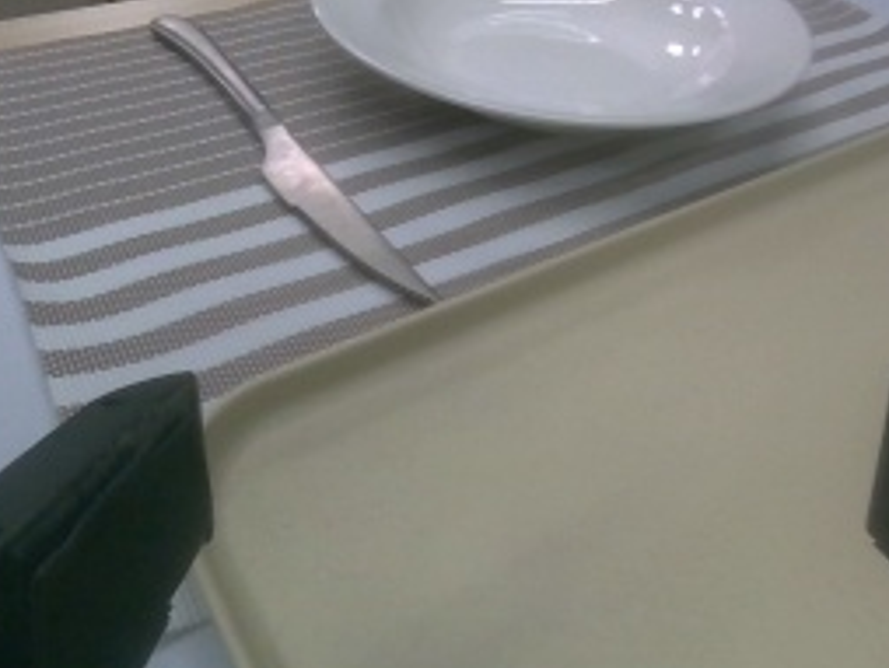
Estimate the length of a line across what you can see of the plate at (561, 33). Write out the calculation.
Physical size ≈ 19.7 cm
Opposite edges: (330, 33), (806, 33)
Size in pixels = 806 − 330 = 476 px
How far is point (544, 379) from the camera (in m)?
0.21
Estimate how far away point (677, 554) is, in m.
0.18
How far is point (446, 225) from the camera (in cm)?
26.4
